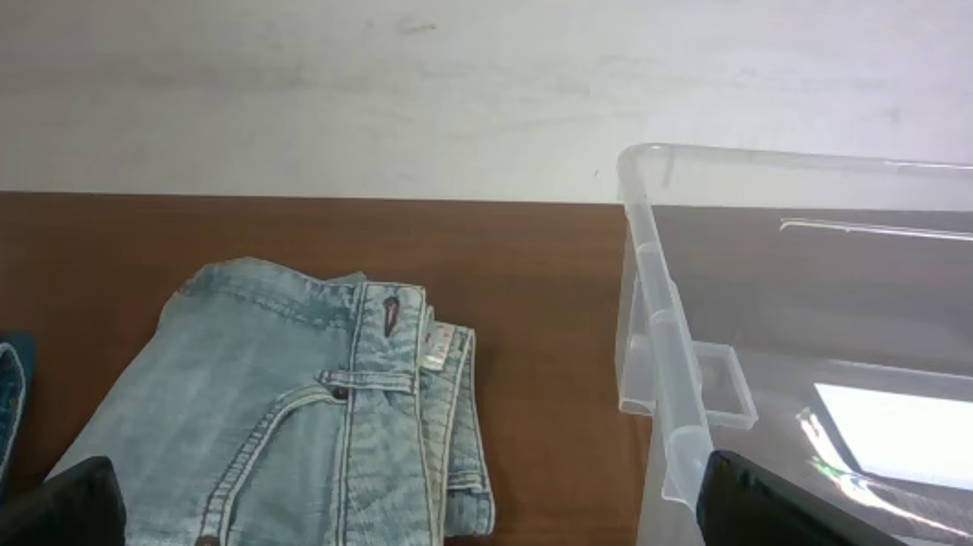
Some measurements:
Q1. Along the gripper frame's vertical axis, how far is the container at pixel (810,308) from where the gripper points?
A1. 11.4 centimetres down

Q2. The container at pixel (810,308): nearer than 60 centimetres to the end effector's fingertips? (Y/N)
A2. Y

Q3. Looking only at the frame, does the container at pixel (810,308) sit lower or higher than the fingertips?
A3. higher

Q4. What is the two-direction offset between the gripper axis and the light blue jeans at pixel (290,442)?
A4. 6.1 centimetres to the left, 12.8 centimetres down

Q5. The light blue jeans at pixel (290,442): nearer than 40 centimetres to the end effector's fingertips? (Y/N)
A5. Y

